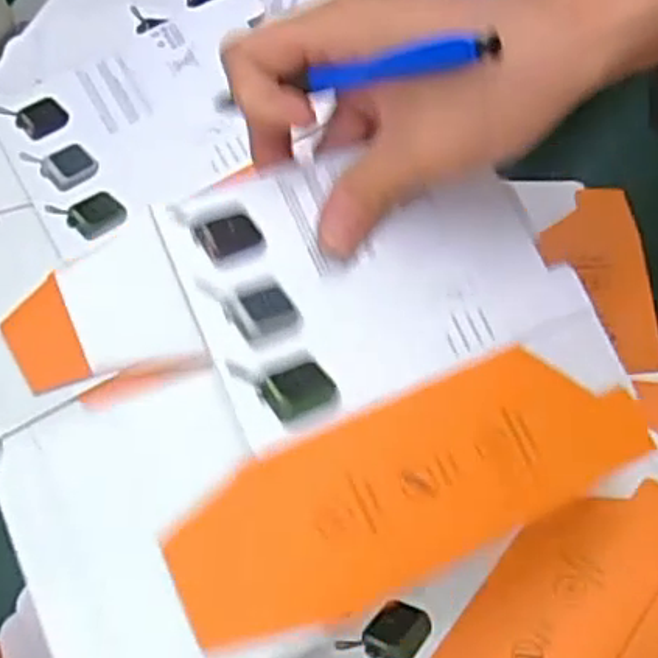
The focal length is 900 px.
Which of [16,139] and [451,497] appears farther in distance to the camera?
[16,139]

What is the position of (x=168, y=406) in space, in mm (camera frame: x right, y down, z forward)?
(-54, 26, 308)

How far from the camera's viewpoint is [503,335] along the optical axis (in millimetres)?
345

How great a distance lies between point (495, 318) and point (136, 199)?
0.200m

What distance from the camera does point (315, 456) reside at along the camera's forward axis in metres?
0.311

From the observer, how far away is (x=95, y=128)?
1.489ft

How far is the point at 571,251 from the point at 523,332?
0.146 meters

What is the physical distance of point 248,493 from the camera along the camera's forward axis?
303 millimetres

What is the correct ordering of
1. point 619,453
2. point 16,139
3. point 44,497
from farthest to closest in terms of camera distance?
point 16,139
point 619,453
point 44,497

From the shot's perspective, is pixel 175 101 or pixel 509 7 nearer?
pixel 509 7

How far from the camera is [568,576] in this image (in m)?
0.385

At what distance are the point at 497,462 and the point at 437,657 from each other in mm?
96

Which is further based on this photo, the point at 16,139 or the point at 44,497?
the point at 16,139

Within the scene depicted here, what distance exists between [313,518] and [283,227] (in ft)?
0.347

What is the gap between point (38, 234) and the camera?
440 millimetres

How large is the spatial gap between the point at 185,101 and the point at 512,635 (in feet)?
0.977

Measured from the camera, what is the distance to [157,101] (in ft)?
1.517

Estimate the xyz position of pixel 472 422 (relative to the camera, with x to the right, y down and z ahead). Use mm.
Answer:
(52, 34, 329)

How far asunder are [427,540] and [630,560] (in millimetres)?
130

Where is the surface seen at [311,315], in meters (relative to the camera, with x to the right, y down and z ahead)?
(-0.006, -0.005, 0.326)

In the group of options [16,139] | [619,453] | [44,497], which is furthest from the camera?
[16,139]

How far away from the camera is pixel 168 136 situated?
1.499 feet

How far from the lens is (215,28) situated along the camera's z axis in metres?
0.473
